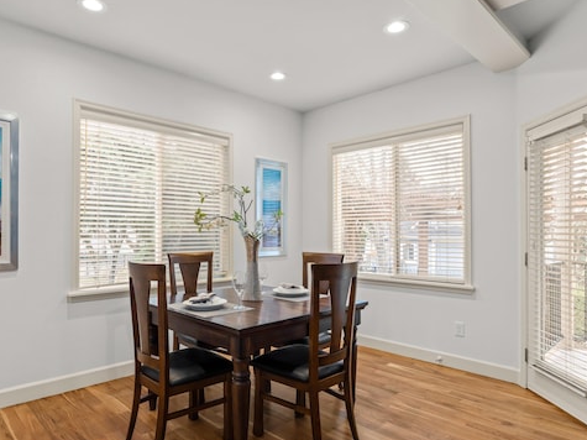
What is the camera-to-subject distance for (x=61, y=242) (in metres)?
3.07

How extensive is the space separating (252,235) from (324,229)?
2.20 m

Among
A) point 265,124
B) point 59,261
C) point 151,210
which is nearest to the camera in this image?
point 59,261

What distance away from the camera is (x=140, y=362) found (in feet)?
7.48

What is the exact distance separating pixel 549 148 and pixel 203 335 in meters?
2.78

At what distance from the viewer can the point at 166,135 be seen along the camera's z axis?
12.5ft

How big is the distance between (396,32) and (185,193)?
2.32 meters

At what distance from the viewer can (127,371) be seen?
11.2 feet

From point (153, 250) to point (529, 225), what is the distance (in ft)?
10.4

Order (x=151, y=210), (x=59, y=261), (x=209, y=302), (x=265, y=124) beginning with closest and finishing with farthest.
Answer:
(x=209, y=302), (x=59, y=261), (x=151, y=210), (x=265, y=124)

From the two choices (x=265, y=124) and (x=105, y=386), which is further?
(x=265, y=124)

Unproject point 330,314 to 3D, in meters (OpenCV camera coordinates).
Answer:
(0.21, 0.56, 2.40)

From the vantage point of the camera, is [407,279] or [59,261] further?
[407,279]

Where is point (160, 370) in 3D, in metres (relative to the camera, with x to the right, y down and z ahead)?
(-0.71, 0.80, 2.12)

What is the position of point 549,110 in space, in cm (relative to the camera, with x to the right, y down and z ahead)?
(184, -79, 306)

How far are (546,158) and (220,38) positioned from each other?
2.64m

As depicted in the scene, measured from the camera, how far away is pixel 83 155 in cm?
325

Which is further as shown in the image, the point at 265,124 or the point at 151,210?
the point at 265,124

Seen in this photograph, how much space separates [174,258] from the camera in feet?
10.8

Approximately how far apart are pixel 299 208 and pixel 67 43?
2992mm

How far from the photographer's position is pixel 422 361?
3990 millimetres

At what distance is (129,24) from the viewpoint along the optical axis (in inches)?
116

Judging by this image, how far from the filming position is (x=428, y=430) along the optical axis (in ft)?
8.44
